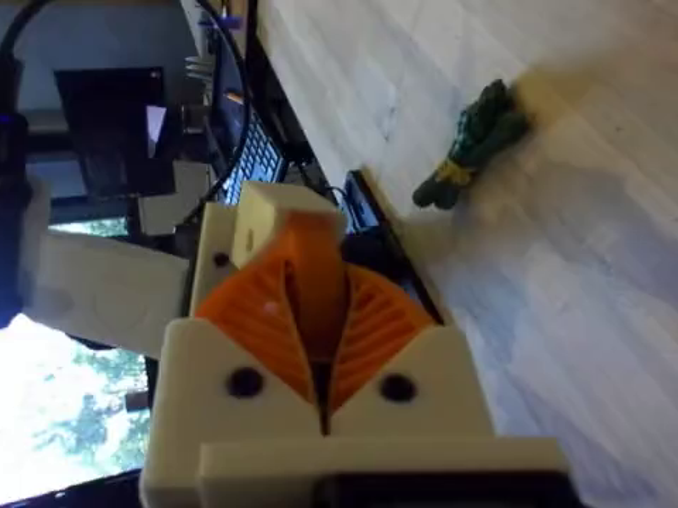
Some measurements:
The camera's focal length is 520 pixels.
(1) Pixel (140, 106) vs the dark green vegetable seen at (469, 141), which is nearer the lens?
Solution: dark green vegetable seen at (469, 141)
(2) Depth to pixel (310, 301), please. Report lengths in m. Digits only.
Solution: 0.180
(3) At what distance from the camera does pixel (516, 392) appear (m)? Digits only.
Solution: 0.338
